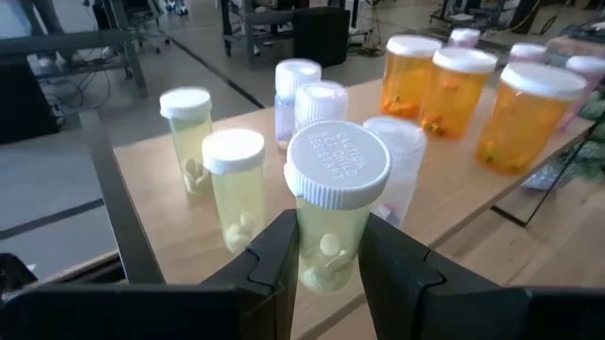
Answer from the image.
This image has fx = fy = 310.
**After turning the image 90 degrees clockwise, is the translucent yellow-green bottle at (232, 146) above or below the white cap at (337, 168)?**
above

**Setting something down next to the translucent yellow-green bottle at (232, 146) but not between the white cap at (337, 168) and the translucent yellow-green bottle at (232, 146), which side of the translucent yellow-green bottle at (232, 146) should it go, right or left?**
left

